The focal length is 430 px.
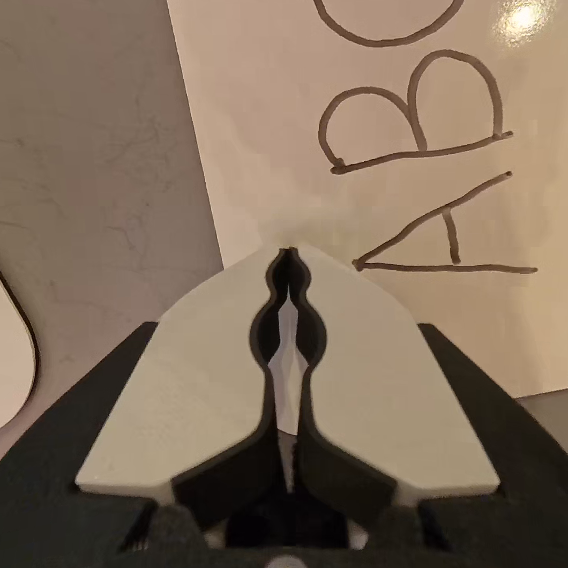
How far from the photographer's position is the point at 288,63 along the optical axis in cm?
13.8

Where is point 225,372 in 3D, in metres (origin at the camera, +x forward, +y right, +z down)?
(0.082, -0.011, 0.017)

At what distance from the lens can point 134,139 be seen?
141 mm

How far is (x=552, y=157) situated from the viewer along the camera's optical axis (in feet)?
0.471

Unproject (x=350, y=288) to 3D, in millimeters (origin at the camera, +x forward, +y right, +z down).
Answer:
(106, 16, 1)

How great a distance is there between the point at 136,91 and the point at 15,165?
4.7cm

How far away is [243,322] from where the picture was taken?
9.4 cm

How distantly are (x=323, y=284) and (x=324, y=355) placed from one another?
2.5 cm

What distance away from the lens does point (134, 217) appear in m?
0.145

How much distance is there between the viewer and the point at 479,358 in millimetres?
153

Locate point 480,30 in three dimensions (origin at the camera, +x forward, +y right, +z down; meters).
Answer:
(0.138, 0.063, -0.080)

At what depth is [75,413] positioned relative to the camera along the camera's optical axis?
0.074 m

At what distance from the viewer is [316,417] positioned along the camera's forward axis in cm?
7.3

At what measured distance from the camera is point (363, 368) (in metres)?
0.083
